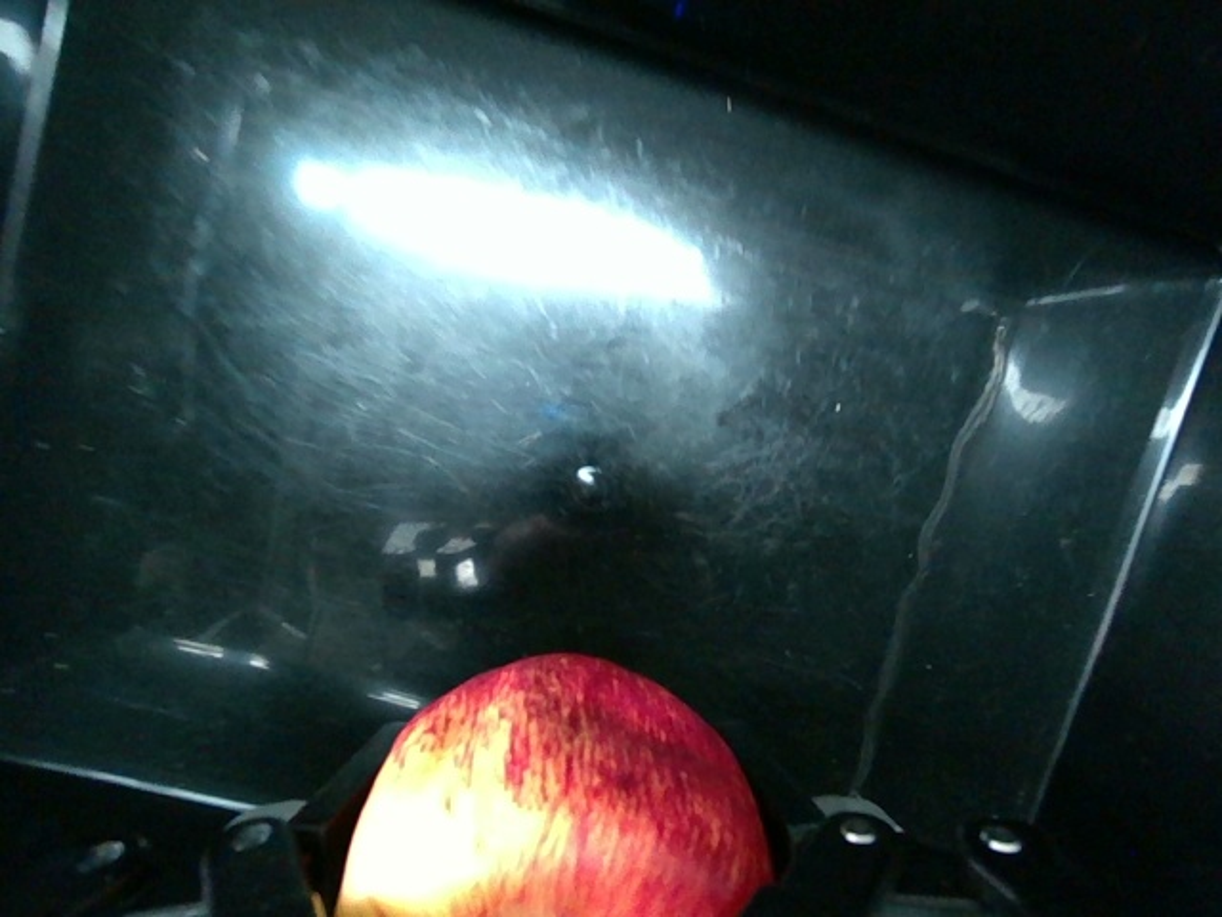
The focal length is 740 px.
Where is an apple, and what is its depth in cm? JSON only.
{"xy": [558, 788], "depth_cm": 10.0}
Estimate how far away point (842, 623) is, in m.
0.200
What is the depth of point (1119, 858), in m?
0.185
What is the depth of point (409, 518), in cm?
18.9
